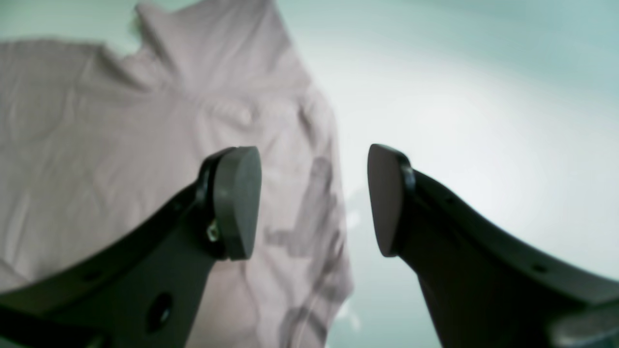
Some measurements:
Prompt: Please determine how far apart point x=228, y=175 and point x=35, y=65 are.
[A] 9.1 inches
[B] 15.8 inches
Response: [B] 15.8 inches

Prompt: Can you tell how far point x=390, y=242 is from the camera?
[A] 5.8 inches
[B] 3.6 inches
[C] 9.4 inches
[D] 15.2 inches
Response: [B] 3.6 inches

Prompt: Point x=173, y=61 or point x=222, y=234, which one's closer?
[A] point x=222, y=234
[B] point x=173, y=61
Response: [A] point x=222, y=234

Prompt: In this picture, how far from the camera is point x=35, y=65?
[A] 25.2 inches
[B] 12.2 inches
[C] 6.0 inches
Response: [B] 12.2 inches

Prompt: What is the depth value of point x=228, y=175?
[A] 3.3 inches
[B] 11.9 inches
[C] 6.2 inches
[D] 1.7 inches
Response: [A] 3.3 inches

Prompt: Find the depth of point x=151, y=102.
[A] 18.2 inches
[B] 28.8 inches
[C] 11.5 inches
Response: [C] 11.5 inches

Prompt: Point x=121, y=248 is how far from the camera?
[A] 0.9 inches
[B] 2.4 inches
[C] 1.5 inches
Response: [B] 2.4 inches

